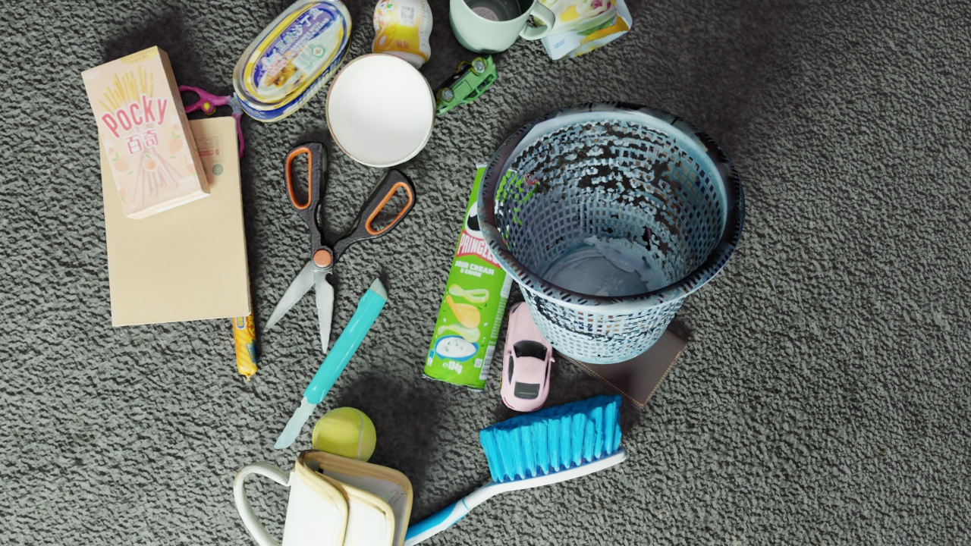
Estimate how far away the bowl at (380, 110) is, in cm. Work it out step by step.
Edges: (380, 53), (380, 168)
Real size across the line of sight ≈ 12.0 cm
Apparent size = 168 - 53 = 115 px
Focal length ≈ 700 px
Distance = focal length × real size / apparent size = 700 × 12.0 / 115 = 73.0 cm
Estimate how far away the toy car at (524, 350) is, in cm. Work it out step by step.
Edges: (525, 302), (515, 410)
Real size across the line of sight ≈ 12.0 cm
Apparent size = √((525 - 515)² + (410 - 302)²) = 108 px
Distance = focal length × real size / apparent size = 700 × 12.0 / 108 = 77.8 cm
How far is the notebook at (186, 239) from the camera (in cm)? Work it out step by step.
Edges: (192, 119), (208, 319)
Real size across the line of sight ≈ 20.8 cm
Apparent size = √((208 - 192)² + (319 - 119)²) = 201 px
Distance = focal length × real size / apparent size = 700 × 20.8 / 201 = 72.4 cm
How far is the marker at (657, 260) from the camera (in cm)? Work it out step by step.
Edges: (656, 208), (662, 305)
Real size across the line of sight ≈ 11.1 cm
Apparent size = √((662 - 656)² + (305 - 208)²) = 97 px
Distance = focal length × real size / apparent size = 700 × 11.1 / 97 = 80.1 cm
